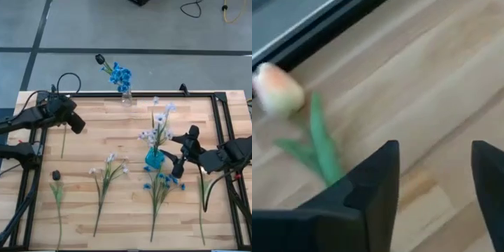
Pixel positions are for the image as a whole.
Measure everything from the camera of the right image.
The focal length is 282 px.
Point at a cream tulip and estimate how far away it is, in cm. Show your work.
Location: (276, 90)
Edges: (261, 107), (290, 75)
Size in pixels = sqrt((290 - 261)^2 + (107 - 75)^2) = 43 px
Actual size: about 3.6 cm
Depth = focal length * actual size / size in pixels = 282 * 3.6 / 43 = 23.6 cm
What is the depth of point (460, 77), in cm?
23.7
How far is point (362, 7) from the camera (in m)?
0.263
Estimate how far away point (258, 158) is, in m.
0.241
